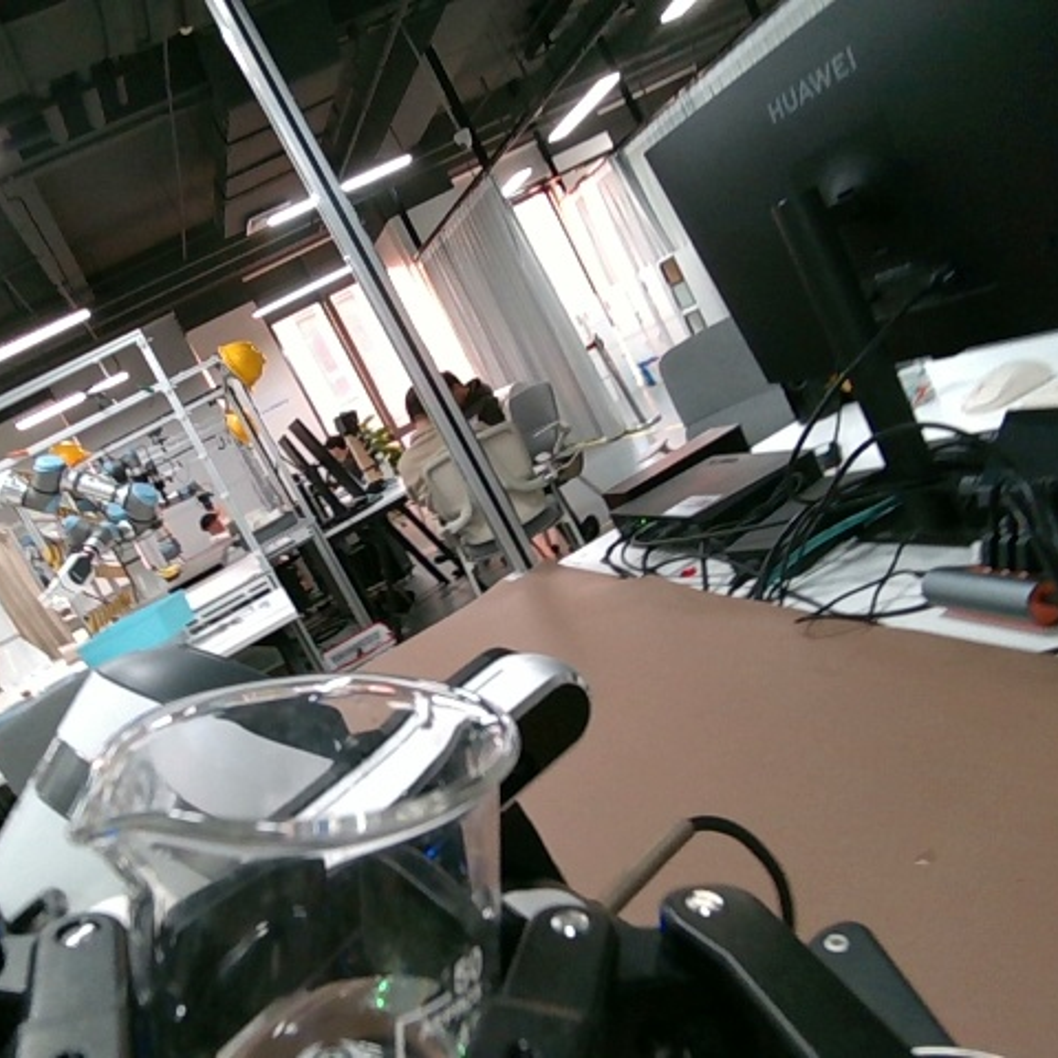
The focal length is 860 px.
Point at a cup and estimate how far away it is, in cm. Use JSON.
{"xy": [296, 827], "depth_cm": 9.6}
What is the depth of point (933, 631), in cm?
61.7
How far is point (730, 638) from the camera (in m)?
0.764
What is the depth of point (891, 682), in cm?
57.7
